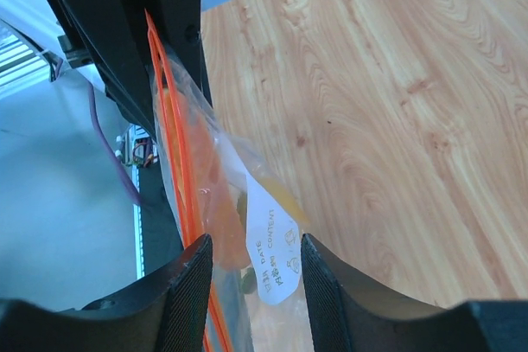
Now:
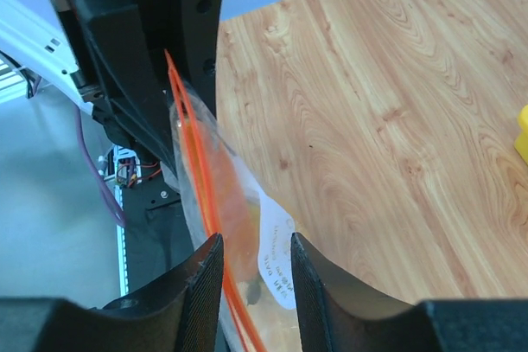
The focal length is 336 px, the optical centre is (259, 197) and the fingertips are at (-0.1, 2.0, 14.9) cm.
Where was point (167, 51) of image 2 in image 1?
[146, 11]
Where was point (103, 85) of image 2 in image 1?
[87, 49]
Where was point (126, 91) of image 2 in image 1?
[102, 54]
